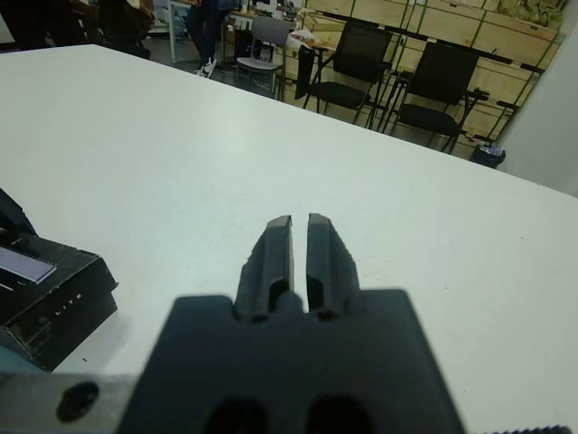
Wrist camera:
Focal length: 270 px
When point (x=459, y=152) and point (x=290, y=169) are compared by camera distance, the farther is point (x=459, y=152).
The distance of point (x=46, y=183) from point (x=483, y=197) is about 0.561 m.
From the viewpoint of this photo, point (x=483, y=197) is 0.417 m away.
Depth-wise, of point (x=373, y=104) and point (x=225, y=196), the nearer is point (x=225, y=196).
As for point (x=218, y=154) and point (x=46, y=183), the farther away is point (x=218, y=154).
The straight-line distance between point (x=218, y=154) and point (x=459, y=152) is 2.809 m.
